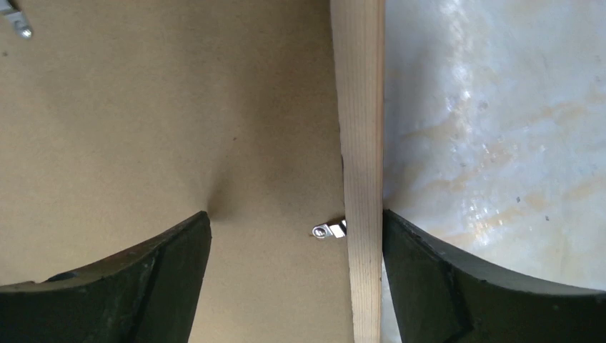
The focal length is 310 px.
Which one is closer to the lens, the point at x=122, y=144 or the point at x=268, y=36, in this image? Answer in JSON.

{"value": "point at x=268, y=36"}

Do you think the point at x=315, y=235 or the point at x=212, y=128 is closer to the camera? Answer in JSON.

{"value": "point at x=212, y=128"}

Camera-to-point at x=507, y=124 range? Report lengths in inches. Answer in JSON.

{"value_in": 5}

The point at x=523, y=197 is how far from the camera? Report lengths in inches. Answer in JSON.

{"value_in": 5}

